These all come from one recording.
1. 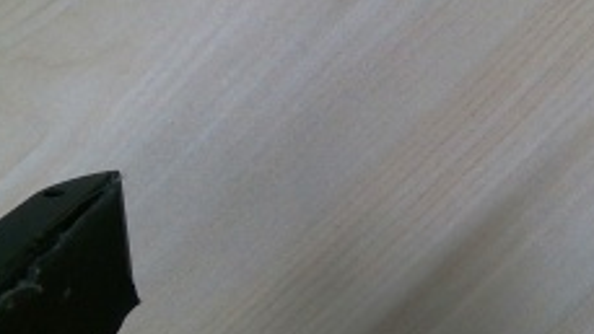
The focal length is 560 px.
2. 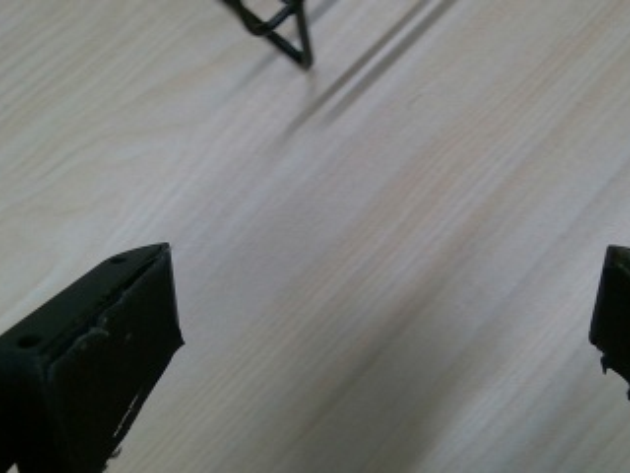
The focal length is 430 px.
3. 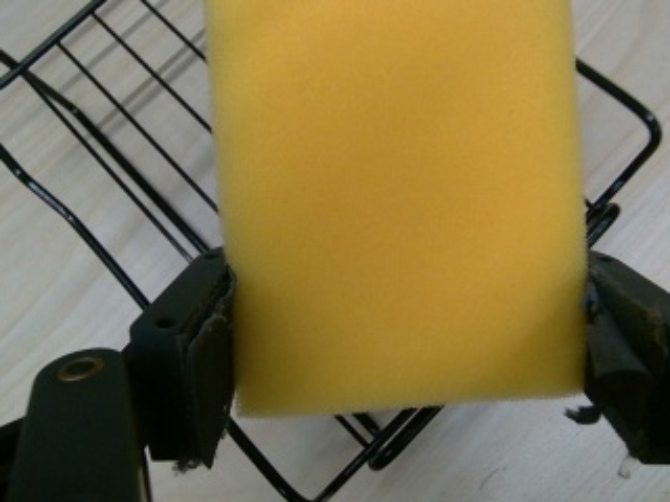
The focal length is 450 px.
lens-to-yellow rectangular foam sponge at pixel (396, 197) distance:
3.3 inches.
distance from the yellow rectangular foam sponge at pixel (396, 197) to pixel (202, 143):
5.6 inches.
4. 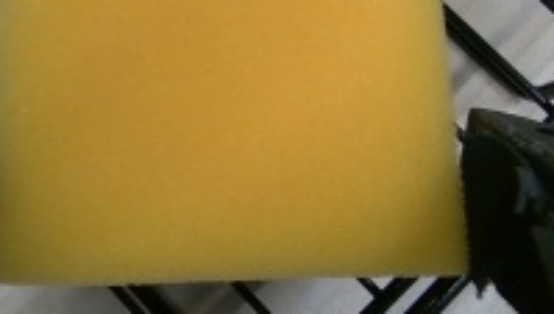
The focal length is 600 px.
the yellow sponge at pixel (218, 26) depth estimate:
3.3 inches.
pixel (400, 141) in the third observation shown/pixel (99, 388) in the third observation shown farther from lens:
Pixel (400, 141) in the third observation shown.
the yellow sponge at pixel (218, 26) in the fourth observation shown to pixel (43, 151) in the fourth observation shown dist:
1.2 inches.
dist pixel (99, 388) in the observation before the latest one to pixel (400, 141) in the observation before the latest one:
2.5 inches.
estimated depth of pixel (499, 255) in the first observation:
5.2 inches.
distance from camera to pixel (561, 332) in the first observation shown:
5.0 inches.
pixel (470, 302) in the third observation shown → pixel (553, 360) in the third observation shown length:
0.8 inches.
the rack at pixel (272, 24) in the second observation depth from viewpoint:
6.7 inches.
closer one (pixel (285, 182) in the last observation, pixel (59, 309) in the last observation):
Pixel (285, 182) in the last observation.
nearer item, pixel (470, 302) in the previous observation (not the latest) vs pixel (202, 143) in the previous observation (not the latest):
Pixel (470, 302) in the previous observation (not the latest).
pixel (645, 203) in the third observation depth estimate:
6.8 inches.
